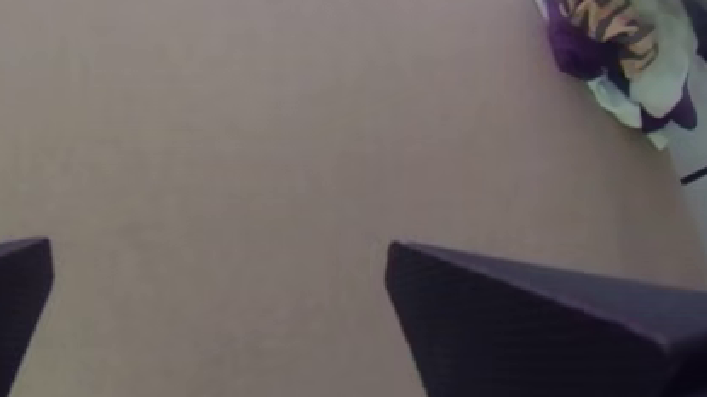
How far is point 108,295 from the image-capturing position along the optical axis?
317mm

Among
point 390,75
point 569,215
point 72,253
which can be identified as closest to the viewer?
point 72,253

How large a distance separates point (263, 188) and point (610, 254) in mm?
434

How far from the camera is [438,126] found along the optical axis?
52.2 cm

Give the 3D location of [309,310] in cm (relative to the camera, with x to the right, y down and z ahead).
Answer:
(-2.8, 7.6, 39.2)

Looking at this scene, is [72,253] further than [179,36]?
No

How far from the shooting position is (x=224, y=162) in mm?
388

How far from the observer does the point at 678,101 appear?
0.707m

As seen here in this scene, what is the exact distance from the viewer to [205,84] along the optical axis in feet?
1.306

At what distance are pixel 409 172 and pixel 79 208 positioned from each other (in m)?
0.264

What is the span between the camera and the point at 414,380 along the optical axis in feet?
1.395

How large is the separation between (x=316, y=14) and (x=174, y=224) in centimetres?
22.8

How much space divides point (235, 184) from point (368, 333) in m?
0.142

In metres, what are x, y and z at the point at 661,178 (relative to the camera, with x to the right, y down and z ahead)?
(0.454, -0.012, 0.776)

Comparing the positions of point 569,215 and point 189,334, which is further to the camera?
point 569,215

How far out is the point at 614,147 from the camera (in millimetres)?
709

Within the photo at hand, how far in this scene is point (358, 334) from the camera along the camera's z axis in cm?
40.8

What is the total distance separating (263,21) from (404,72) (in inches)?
5.58

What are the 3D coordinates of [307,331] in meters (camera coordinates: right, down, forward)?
(-0.028, 0.089, 0.386)

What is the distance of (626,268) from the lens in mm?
643

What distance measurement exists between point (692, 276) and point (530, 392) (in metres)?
0.838

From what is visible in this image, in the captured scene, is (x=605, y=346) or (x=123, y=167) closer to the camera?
(x=605, y=346)

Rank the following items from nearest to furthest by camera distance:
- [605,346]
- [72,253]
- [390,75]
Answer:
[605,346] < [72,253] < [390,75]
